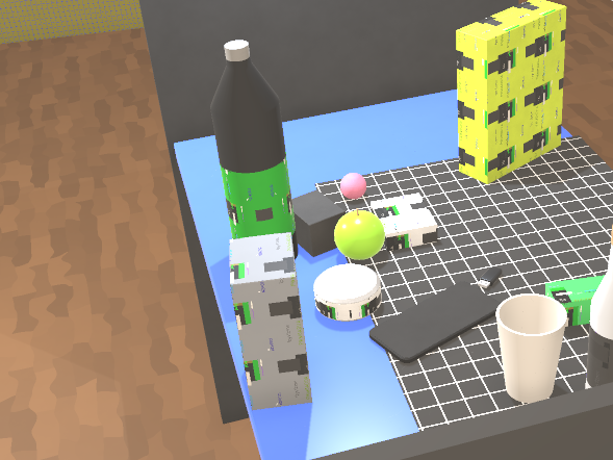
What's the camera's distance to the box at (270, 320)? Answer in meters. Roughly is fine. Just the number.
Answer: 1.1
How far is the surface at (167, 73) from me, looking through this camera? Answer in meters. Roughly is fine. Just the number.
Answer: 1.7
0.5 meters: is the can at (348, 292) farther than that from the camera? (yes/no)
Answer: yes
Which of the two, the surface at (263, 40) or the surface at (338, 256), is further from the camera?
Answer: surface at (263, 40)
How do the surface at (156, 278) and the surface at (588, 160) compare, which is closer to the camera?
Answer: surface at (588, 160)
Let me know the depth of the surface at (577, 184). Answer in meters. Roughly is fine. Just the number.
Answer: 1.5
